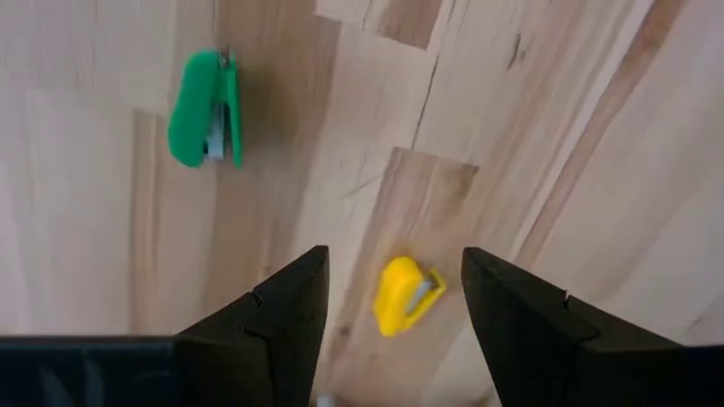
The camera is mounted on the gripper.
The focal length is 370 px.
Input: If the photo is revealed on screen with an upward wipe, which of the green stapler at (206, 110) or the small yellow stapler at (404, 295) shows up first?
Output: The small yellow stapler
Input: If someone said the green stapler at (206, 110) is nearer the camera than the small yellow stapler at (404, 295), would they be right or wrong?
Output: Right
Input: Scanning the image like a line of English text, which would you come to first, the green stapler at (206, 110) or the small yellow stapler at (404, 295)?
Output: The green stapler
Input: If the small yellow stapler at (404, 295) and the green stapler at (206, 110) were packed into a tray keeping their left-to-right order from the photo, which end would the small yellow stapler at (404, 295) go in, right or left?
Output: Right
